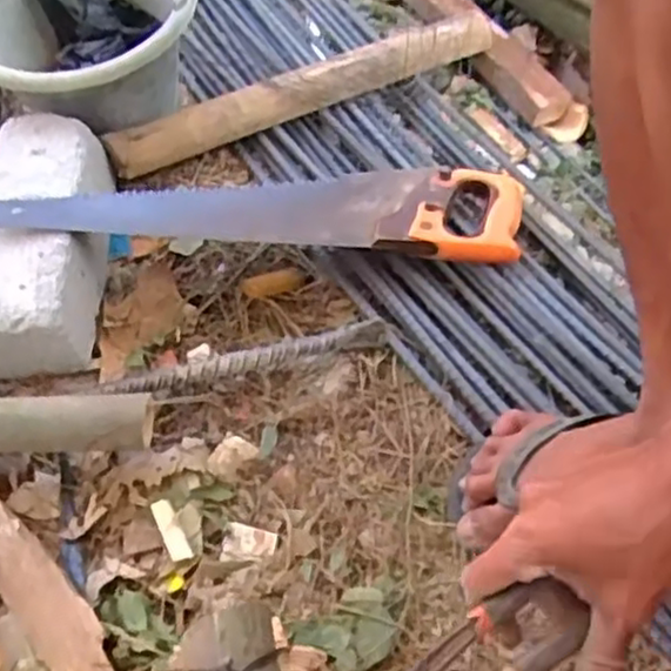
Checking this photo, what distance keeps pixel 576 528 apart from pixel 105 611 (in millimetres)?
370

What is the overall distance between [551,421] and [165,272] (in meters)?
0.41

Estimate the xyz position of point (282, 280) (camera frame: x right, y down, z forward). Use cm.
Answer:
(-5.5, -5.9, 84.4)

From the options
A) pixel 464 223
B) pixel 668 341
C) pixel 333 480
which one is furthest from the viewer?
pixel 464 223

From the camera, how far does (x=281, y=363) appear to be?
75.8 centimetres

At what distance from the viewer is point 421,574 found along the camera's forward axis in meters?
0.65

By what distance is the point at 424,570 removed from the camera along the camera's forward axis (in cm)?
65.5

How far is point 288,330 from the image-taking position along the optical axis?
823 mm

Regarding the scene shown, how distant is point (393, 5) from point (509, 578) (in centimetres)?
88.4

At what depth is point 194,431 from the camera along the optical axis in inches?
29.20

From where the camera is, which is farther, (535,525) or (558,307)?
(558,307)

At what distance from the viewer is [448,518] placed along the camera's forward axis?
687 millimetres

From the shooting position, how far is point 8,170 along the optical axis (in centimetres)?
77.7

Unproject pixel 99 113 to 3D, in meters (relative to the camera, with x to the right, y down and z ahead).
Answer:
(-0.260, -0.245, 0.870)

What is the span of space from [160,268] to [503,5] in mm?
651

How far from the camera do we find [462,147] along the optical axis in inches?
37.16

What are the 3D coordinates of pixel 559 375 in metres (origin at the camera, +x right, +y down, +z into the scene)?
(0.204, 0.035, 0.737)

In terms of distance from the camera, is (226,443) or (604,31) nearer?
(604,31)

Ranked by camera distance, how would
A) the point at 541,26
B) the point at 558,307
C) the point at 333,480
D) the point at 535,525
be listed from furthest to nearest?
the point at 541,26 → the point at 558,307 → the point at 333,480 → the point at 535,525

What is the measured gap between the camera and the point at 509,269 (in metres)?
0.79

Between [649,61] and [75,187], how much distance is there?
0.53m

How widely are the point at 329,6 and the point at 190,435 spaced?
0.67m

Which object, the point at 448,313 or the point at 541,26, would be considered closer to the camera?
the point at 448,313
